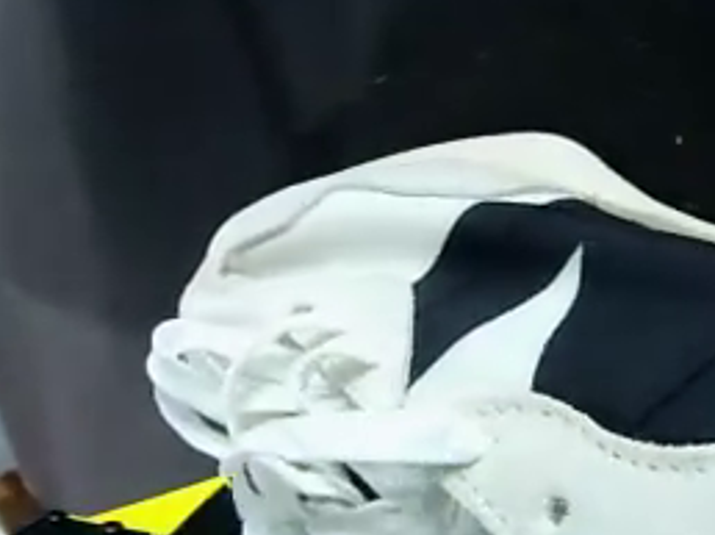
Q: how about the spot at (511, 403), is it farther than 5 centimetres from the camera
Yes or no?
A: Yes.
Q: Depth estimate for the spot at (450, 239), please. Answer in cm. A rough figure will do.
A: Estimated at 12 centimetres.
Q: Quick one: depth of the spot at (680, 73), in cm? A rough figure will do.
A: Estimated at 13 centimetres.
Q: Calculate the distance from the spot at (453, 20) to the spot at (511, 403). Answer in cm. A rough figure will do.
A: It's about 13 centimetres.
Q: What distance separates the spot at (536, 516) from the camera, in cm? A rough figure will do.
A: The depth is 7 centimetres.
